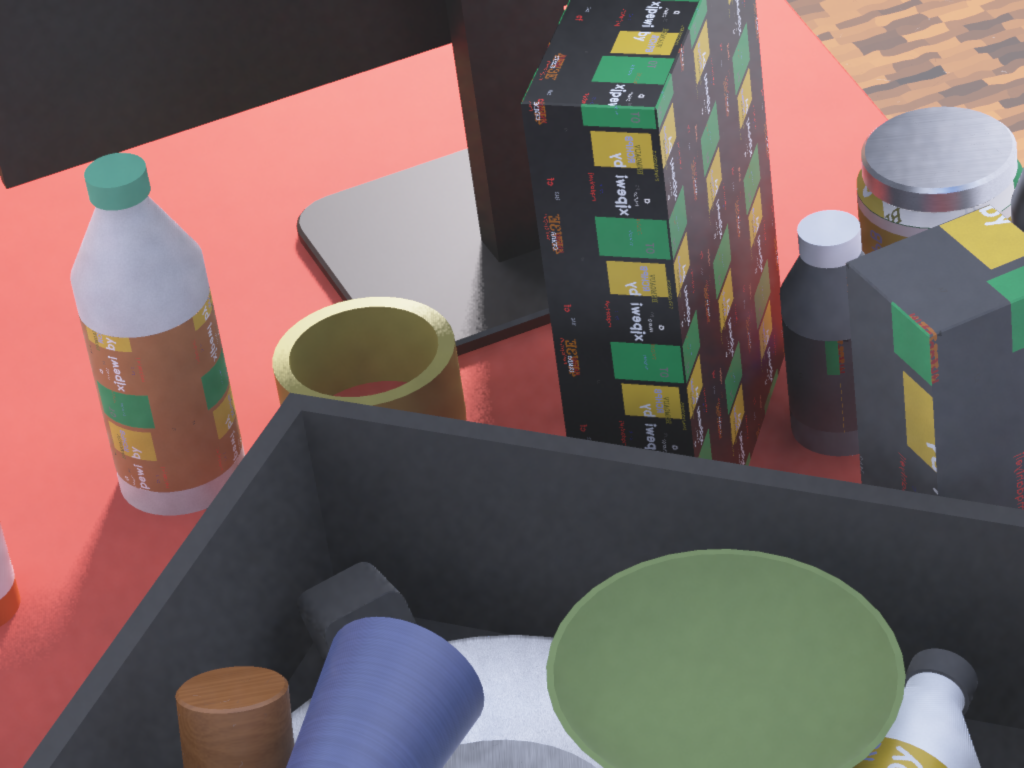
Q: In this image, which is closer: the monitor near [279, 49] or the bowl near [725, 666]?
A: bowl
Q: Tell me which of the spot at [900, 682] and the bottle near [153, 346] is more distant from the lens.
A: bottle near [153, 346]
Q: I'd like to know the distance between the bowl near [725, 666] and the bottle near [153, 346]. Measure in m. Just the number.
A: 0.36
